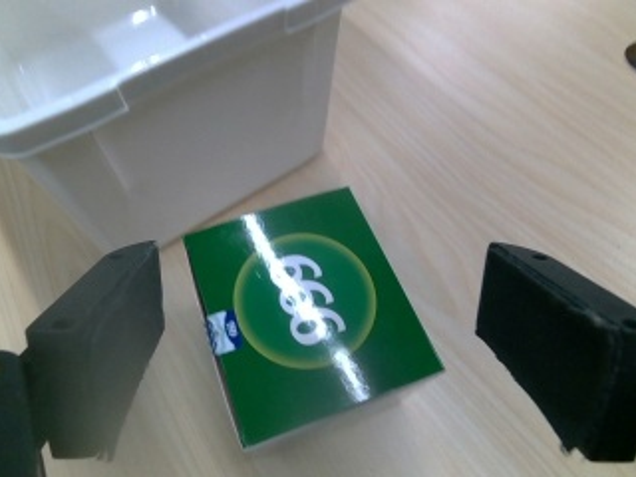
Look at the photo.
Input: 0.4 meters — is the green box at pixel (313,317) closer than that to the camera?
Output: Yep.
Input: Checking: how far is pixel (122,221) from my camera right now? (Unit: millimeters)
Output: Roughly 207 millimeters from the viewpoint.
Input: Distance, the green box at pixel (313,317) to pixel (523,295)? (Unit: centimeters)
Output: 8.5 centimeters
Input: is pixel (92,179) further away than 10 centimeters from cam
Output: Yep.
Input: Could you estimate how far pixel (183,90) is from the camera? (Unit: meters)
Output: About 0.168 meters.
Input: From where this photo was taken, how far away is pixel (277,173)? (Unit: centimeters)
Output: Somewhere near 27.1 centimeters.
